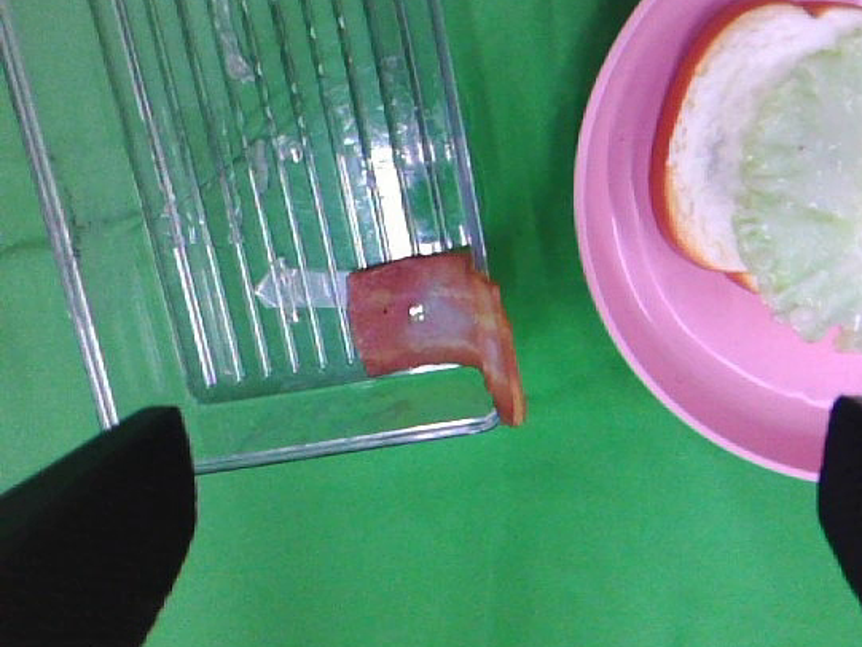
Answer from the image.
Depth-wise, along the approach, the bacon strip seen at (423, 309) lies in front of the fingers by 169 mm.
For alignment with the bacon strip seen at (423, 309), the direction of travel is left.
